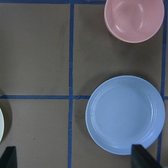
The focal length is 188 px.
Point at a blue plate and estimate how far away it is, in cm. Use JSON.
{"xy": [125, 114], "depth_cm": 48.4}
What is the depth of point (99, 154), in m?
0.49
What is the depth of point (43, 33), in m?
0.47
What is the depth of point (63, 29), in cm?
47.0
